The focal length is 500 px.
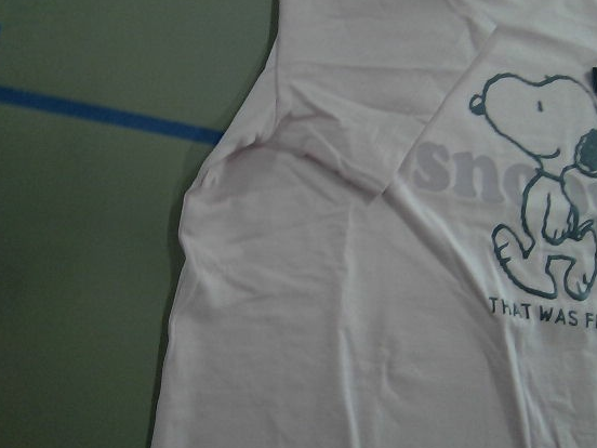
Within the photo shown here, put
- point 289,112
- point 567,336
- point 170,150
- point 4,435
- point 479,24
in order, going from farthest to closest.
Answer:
1. point 479,24
2. point 567,336
3. point 289,112
4. point 170,150
5. point 4,435

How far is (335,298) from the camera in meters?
0.306

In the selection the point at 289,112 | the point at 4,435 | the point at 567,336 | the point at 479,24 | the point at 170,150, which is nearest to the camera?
the point at 4,435

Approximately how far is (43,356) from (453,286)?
24.6 cm

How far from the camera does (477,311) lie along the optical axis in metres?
0.334

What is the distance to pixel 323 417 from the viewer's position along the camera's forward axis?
0.292 m

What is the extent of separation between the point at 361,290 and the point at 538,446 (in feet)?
0.502

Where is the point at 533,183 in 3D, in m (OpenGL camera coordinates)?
(0.168, 0.029, -0.365)

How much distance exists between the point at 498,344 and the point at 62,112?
30.4 cm

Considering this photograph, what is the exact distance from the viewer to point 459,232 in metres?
0.339

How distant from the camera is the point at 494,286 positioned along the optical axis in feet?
1.120

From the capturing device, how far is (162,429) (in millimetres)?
266

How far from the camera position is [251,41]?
1.052ft

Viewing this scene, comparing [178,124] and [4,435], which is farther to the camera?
[178,124]

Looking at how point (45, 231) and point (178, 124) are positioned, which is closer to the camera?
point (45, 231)

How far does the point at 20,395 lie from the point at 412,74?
1.008 ft

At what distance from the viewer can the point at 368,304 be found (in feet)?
1.023

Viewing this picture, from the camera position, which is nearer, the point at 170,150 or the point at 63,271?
the point at 63,271

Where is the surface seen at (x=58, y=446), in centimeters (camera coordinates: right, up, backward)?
(-12.1, -11.2, -25.1)

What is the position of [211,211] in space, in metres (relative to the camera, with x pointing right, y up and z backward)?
(-0.051, 0.007, -0.292)

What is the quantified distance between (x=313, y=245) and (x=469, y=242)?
4.36 inches

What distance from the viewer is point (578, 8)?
1.335 ft

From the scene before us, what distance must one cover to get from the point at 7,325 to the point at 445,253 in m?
0.260
